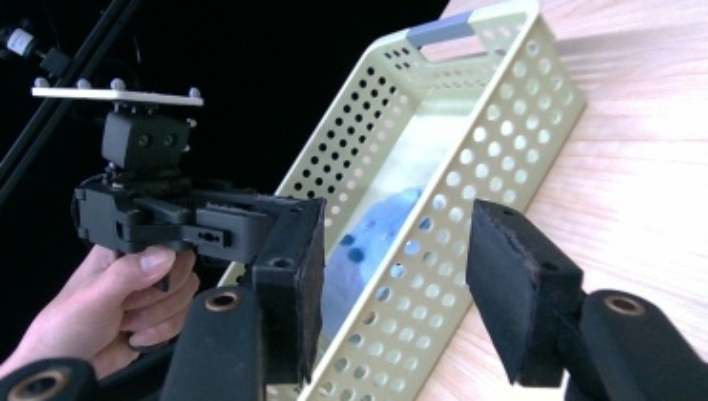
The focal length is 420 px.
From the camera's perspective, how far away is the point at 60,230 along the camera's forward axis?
0.81 m

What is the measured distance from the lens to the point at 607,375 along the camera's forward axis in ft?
0.18

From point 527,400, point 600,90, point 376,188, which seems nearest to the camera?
point 527,400

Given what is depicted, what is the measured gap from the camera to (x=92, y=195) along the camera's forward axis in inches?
8.86

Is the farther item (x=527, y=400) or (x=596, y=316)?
(x=527, y=400)

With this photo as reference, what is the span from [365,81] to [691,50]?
0.844 feet

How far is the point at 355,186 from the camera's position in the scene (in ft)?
1.41

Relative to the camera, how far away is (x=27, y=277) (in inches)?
31.73

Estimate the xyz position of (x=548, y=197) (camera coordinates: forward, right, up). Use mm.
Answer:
(263, 124, 2)

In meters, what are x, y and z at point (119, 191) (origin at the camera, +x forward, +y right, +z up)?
(0.227, -0.128, 0.005)

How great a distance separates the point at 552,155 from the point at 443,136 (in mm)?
123

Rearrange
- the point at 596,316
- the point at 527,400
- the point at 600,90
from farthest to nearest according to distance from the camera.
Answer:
the point at 600,90, the point at 527,400, the point at 596,316

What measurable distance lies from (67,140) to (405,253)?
2.717ft

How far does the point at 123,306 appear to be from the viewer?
0.24 meters

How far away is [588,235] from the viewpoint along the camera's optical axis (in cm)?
23.0

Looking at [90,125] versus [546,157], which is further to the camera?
[90,125]

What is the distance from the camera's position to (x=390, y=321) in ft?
0.77

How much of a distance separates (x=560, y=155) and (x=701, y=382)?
24.8 centimetres

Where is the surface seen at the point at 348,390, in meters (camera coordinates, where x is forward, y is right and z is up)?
(0.240, -0.003, -0.110)

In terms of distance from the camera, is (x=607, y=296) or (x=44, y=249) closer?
(x=607, y=296)

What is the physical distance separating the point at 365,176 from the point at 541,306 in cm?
36.2

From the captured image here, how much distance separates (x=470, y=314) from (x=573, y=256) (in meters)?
0.07

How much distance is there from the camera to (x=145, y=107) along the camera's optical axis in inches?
9.77
